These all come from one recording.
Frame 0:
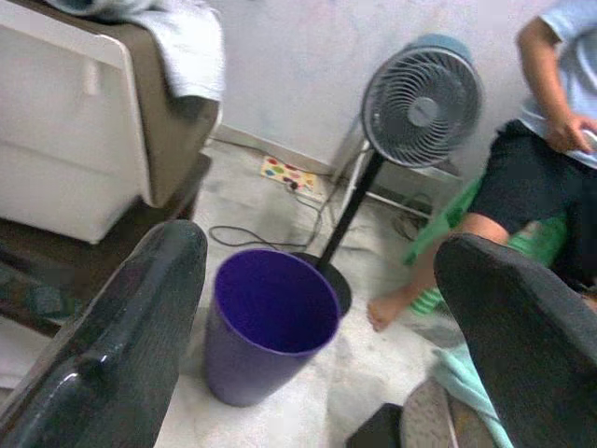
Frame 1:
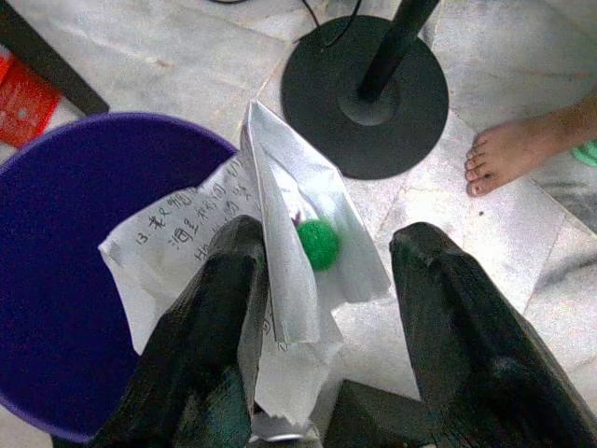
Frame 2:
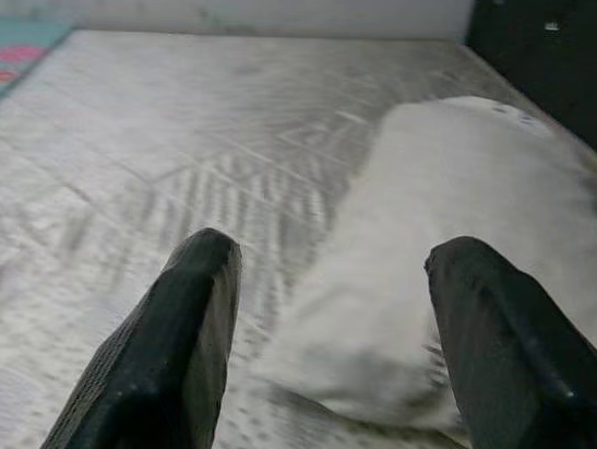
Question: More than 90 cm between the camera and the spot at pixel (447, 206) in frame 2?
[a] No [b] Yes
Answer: a

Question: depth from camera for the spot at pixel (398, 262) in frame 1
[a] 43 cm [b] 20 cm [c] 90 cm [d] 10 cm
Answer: d

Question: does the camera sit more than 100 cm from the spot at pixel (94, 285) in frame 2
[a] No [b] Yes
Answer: a

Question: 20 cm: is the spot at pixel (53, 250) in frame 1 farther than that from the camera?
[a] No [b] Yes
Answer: b

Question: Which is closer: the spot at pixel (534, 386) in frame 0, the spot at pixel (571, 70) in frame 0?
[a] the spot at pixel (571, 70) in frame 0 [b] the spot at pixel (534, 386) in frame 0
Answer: b

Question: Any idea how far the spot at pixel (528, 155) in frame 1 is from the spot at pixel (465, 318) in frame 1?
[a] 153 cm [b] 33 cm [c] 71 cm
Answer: c

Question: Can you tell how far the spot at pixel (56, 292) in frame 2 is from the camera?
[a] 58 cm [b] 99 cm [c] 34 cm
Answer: a

